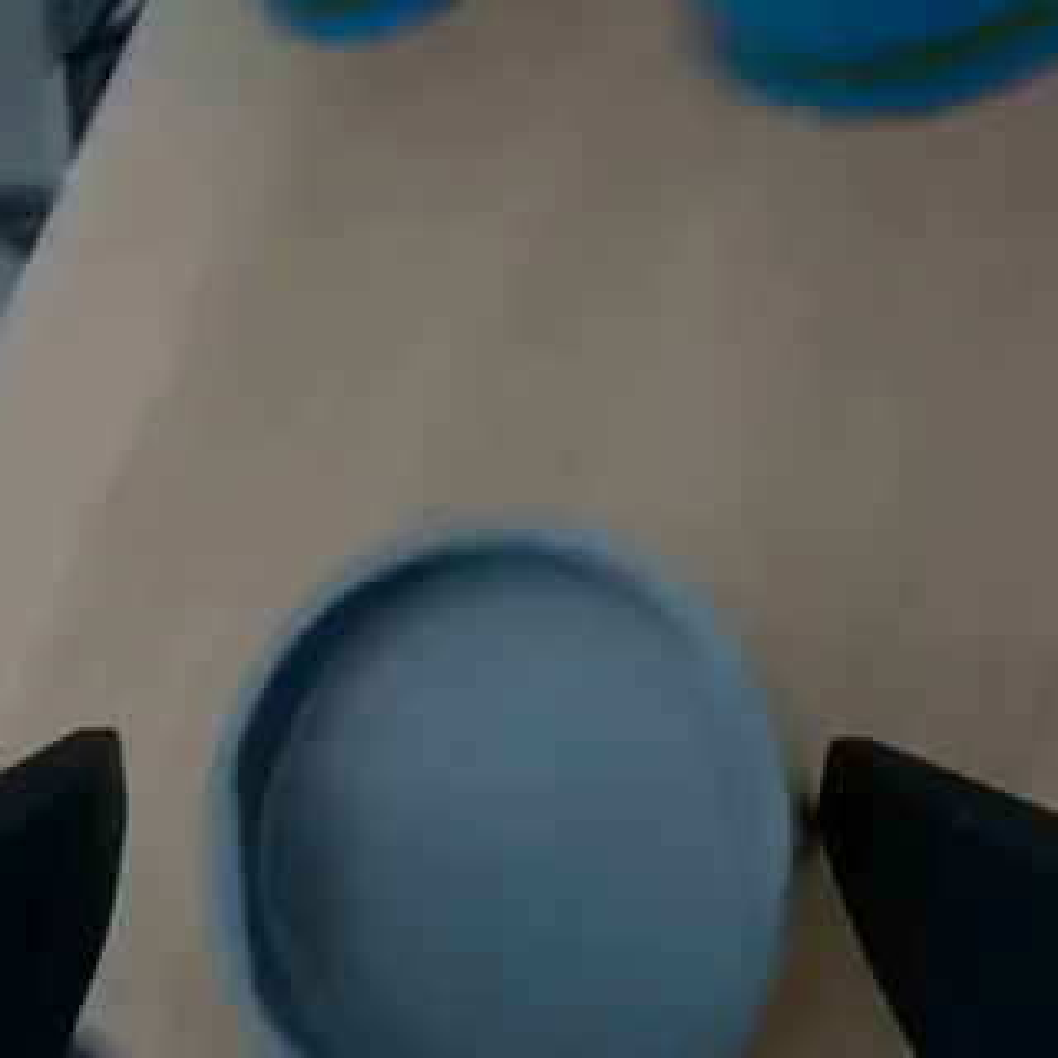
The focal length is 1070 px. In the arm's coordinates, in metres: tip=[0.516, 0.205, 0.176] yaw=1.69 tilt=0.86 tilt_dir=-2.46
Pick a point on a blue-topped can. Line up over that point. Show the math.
Blue-topped can: at (841, 54)
Going straight down, the gripper lands at: (503, 793)
Gap right in the picture ≈ 0.042 m
Gap up in the picture ≈ 0.086 m
Picture right, in the arm's axes = (cos(yaw), sin(yaw)) = (cos(1.69), sin(1.69)) = (-0.119, 0.993)
Picture up, in the arm's axes = (-sin(yaw), cos(yaw)) = (-0.993, -0.119)
Move = gap right × picture right + gap up × picture up = 0.042 × (-0.119, 0.993) + 0.086 × (-0.993, -0.119) = (-0.090, 0.031) m
New position = tip + move = (0.516, 0.205) + (-0.090, 0.031) = (0.426, 0.236) m
Distance to move = √((-0.090)² + 0.031²) = 0.095 m
Lined up to begin with (within 0.02 m)? 0.095 ≥ 0.02, so no
